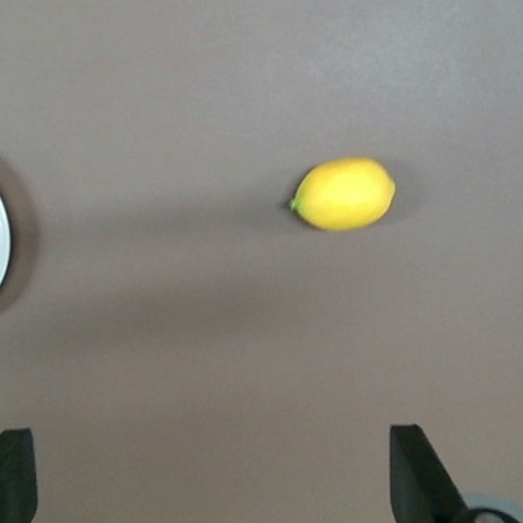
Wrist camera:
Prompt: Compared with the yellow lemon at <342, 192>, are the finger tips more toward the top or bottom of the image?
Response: The finger tips are nearer the bottom of the image than the yellow lemon at <342, 192>.

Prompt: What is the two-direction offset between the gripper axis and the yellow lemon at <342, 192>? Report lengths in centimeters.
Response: Move the gripper 9.1 cm to the right and 3.7 cm up.

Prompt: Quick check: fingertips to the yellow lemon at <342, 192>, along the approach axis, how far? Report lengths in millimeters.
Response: About 362 mm along the axis.

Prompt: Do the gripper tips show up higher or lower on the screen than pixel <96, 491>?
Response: In the picture, the gripper tips appear higher than pixel <96, 491>.

